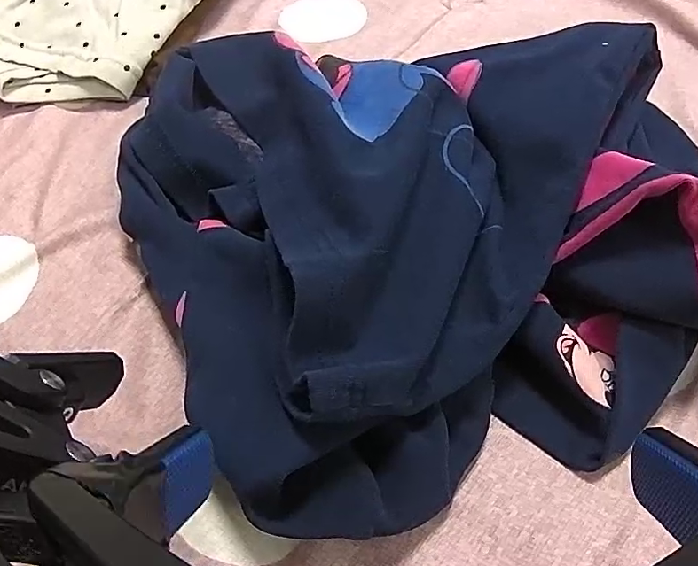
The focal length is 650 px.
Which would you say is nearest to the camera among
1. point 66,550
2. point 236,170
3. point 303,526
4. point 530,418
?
point 66,550

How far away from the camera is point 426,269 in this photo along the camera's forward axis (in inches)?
9.82

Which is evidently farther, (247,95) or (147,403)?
(247,95)

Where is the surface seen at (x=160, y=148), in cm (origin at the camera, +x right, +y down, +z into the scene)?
(-10.2, -7.1, 34.0)

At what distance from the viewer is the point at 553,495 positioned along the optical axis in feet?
0.805

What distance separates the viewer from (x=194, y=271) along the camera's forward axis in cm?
29.3

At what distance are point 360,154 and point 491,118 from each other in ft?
0.291

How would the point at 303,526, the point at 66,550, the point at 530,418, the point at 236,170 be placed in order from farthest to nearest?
the point at 236,170 > the point at 530,418 > the point at 303,526 > the point at 66,550

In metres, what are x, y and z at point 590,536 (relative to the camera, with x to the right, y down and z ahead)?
(0.092, 0.100, 0.232)

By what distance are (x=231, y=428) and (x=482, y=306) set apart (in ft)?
0.353

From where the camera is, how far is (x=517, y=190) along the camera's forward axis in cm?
29.7

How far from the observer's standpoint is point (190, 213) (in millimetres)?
328

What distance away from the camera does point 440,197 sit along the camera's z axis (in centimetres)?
27.1

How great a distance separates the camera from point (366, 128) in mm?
307

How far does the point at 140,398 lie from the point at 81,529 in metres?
0.230

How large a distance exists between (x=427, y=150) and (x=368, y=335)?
0.326ft

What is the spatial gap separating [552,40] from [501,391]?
19.6cm

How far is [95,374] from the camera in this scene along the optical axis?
0.180 m

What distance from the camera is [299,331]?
22.3 cm

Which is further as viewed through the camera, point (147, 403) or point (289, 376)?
point (147, 403)

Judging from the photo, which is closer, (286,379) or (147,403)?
(286,379)

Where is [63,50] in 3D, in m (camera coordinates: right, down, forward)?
(-0.218, -0.171, 0.442)

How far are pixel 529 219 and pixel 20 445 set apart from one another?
227 mm
